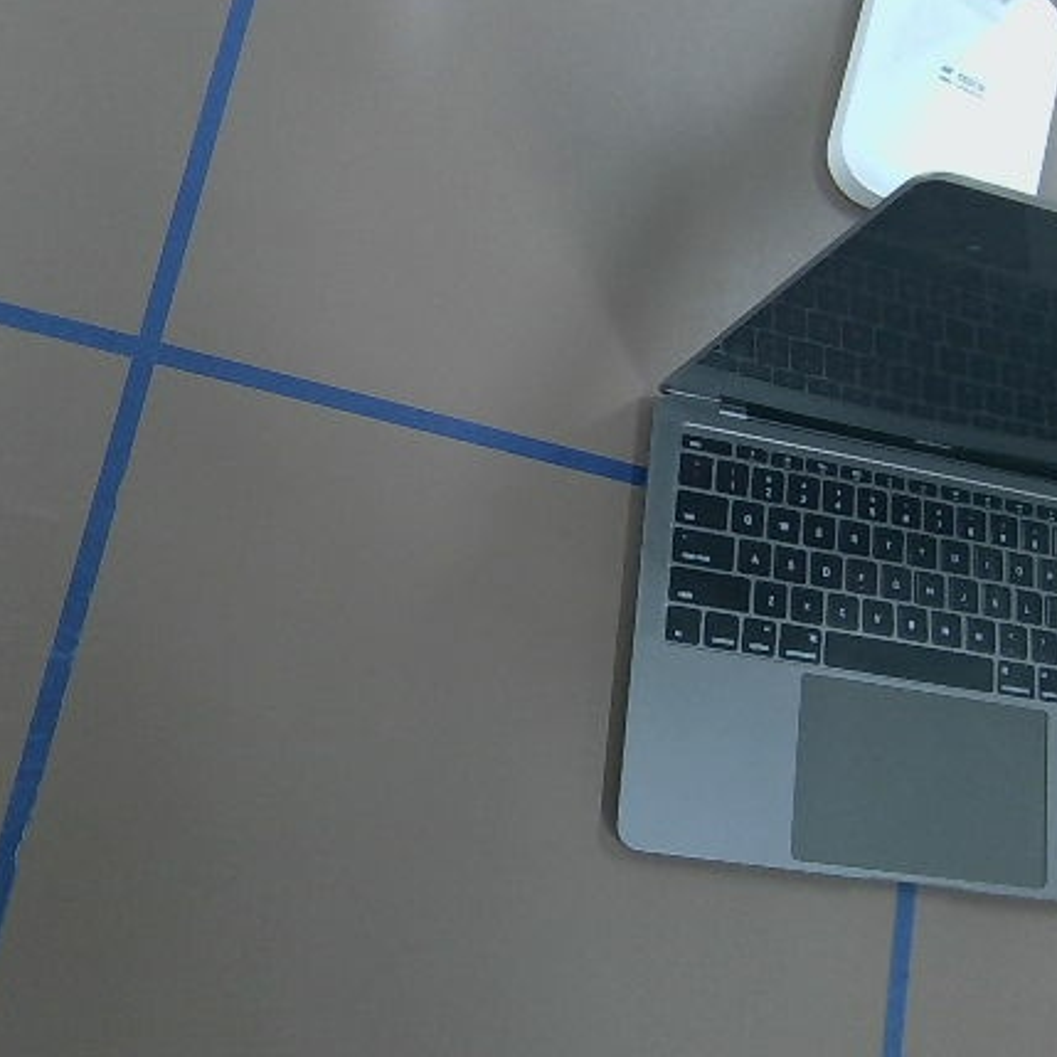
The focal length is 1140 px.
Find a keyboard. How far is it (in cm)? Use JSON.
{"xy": [811, 558], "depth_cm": 56.0}
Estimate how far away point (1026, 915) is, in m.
0.555
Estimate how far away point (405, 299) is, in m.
0.545
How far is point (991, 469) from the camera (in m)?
0.596
